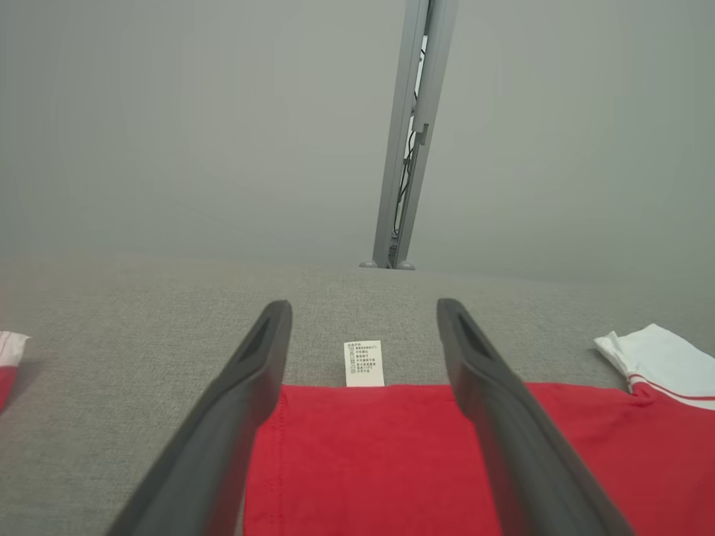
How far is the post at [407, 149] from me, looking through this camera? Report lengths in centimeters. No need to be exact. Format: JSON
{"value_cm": 64}
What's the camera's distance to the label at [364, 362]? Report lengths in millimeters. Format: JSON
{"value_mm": 238}
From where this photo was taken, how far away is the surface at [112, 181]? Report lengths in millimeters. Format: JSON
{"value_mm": 649}
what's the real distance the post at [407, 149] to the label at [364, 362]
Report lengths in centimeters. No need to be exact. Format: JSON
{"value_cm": 49}
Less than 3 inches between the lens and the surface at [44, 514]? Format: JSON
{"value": false}
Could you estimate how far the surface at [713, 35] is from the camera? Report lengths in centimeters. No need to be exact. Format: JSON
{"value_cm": 55}
